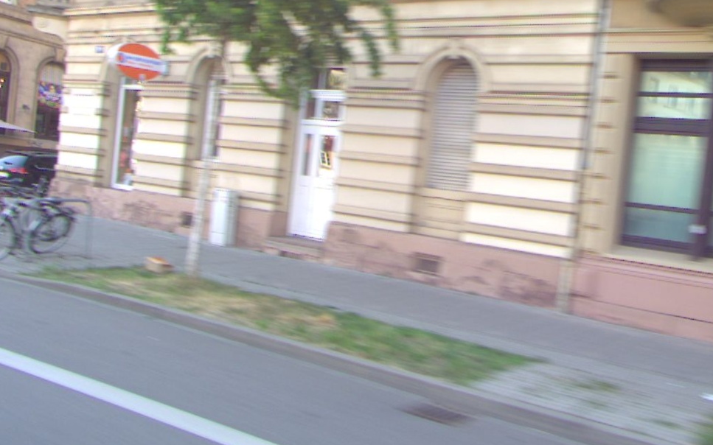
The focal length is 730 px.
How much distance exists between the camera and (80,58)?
18315 millimetres

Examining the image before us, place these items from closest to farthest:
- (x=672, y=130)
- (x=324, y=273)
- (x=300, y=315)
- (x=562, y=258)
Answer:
(x=300, y=315) < (x=672, y=130) < (x=562, y=258) < (x=324, y=273)

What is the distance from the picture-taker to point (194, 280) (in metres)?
10.0

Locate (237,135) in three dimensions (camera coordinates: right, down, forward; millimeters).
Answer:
(-2227, -1630, 14656)

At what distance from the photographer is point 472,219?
36.2ft

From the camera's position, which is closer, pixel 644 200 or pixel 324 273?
pixel 644 200

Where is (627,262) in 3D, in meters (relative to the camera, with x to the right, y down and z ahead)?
(3.57, 0.51, 9.18)

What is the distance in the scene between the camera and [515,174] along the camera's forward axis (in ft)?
34.3

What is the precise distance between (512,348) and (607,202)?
2.95 meters

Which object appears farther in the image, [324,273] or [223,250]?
[223,250]

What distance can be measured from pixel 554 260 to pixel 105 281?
585 centimetres

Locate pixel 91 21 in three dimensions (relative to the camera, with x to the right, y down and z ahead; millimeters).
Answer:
(-5977, -4456, 18126)

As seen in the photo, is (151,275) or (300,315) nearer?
(300,315)

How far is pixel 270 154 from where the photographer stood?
1400 centimetres

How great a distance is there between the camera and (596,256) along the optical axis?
9.55 m

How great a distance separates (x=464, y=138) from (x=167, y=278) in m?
4.84

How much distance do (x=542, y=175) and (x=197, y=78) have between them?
833cm

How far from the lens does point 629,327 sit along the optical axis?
29.7 feet

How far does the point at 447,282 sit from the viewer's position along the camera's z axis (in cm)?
1111

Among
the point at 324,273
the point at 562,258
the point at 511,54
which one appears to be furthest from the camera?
the point at 324,273

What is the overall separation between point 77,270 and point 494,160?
5908 mm

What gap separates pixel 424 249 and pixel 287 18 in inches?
153

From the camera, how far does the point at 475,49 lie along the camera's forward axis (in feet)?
36.2
